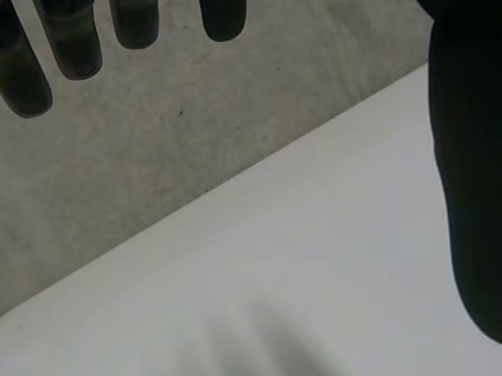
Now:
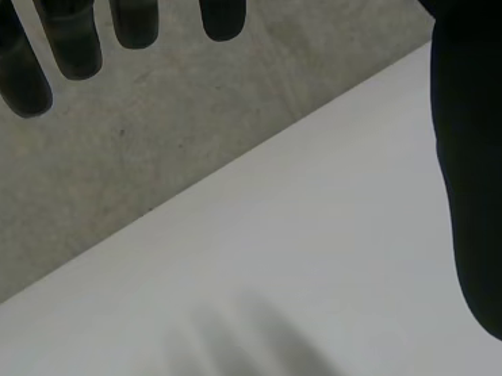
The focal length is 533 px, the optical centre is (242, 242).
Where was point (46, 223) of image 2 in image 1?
[105, 203]
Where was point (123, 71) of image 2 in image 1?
[183, 51]
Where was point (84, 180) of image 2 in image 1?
[142, 161]
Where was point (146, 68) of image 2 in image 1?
[207, 48]
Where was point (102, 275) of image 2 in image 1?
[162, 254]
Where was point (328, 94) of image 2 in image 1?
[388, 76]
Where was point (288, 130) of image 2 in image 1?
[347, 113]
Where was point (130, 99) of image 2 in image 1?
[190, 80]
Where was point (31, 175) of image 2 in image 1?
[92, 154]
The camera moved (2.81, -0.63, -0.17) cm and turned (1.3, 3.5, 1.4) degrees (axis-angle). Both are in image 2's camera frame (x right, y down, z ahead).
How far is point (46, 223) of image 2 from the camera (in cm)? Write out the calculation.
In image 1: (105, 203)
Lens distortion: small
Corrected for the turn = (105, 203) rotated by (-1.3, -3.5, -1.4) degrees = (69, 218)
Parallax in x = 69 - 46 = 23 px
Pixels from centre = 69 - 242 = -173 px
Depth = (focal length · move right - pixels from centre · move ahead) / parallax = (533 · 2.81 - (-173) · (-0.17)) / 23 = (1497.73 - 29.41) / 23 = 1468.32 / 23 = 63.8 cm
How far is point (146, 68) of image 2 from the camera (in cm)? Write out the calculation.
In image 1: (207, 48)
Lens distortion: small
Corrected for the turn = (207, 48) rotated by (-1.3, -3.5, -1.4) degrees = (170, 62)
Parallax in x = 170 - 146 = 24 px
Pixels from centre = 170 - 242 = -72 px
Depth = (focal length · move right - pixels from centre · move ahead) / parallax = (533 · 2.81 - (-72) · (-0.17)) / 24 = (1497.73 - 12.24) / 24 = 1485.49 / 24 = 61.9 cm
